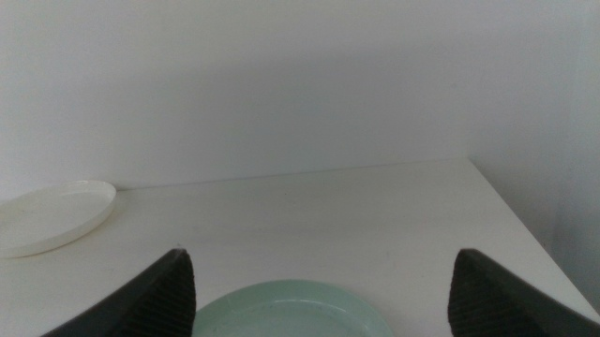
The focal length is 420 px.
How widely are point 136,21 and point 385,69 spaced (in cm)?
34.9

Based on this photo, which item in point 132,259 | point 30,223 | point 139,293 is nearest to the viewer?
point 139,293

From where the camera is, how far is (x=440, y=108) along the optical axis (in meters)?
0.62

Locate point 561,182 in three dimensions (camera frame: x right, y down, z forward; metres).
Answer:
(0.414, 0.018, 0.659)

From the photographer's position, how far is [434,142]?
25.19 inches

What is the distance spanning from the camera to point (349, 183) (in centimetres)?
61.3

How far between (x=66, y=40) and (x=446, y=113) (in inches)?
21.62

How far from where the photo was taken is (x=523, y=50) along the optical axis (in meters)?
0.58

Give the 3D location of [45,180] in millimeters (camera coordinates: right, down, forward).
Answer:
(-398, 15, 683)

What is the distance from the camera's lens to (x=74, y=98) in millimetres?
625

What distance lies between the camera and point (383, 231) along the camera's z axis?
487mm

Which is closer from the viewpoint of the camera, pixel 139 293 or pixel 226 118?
pixel 139 293

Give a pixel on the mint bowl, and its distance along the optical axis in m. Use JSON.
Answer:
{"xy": [292, 309], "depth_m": 0.382}

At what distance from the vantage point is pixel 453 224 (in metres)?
0.49

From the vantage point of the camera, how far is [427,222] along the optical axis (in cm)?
49.6

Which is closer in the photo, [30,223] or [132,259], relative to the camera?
[132,259]

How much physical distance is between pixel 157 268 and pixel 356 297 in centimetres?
29.3

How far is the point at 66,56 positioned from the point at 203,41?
0.20 meters
